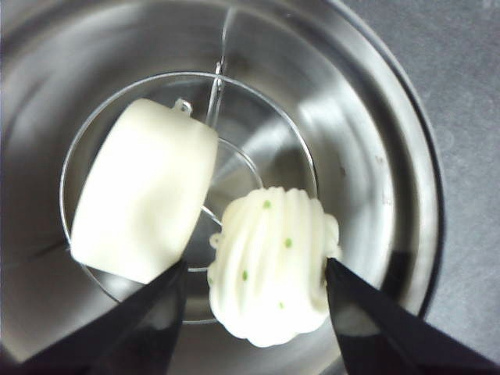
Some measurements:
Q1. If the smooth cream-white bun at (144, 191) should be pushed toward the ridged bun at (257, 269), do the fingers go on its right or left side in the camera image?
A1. Left

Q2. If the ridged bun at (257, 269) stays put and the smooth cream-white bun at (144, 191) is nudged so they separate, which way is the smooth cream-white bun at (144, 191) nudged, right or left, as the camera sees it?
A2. Left

